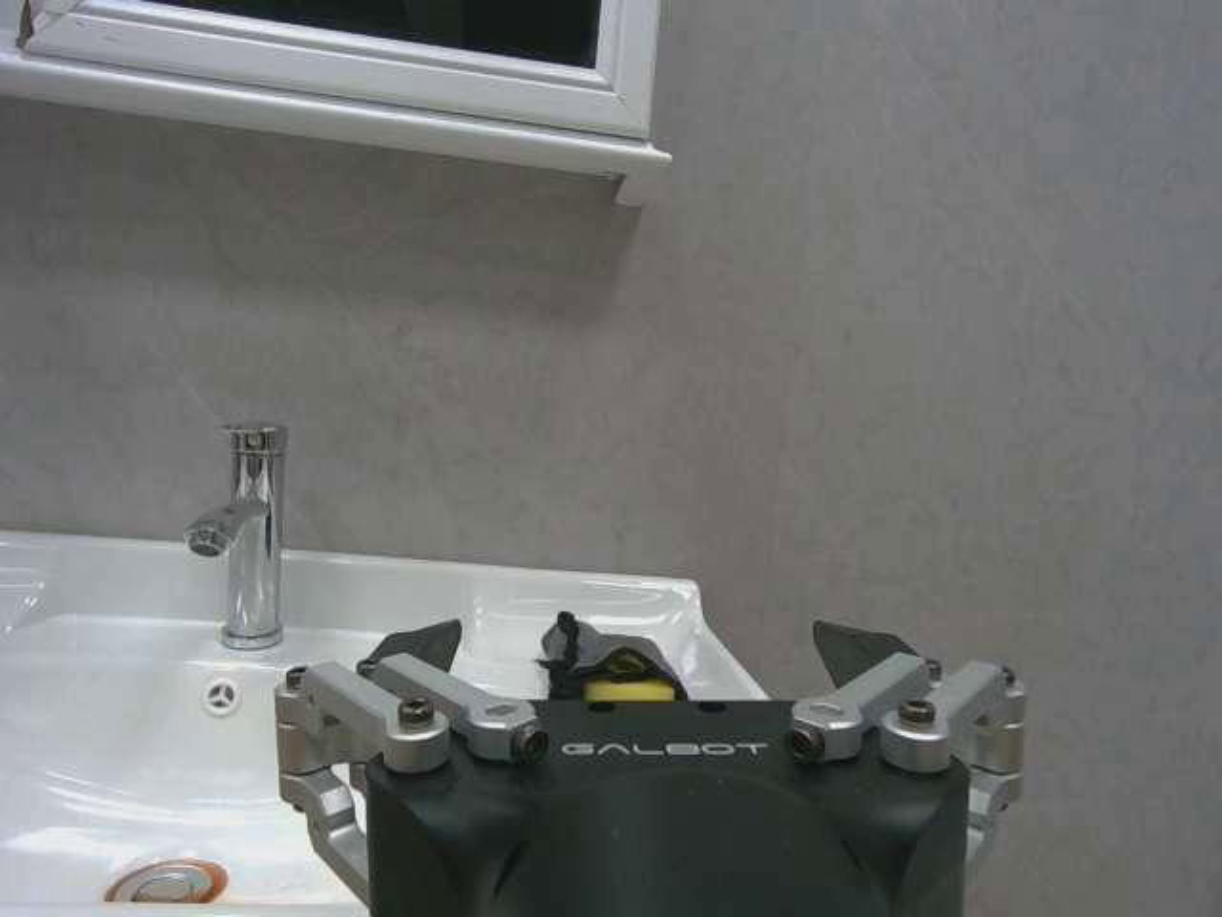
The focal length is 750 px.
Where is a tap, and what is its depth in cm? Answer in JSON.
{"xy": [231, 526], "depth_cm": 55.3}
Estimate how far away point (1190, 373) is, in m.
0.792
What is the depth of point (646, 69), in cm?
60.4
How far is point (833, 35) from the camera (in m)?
0.723
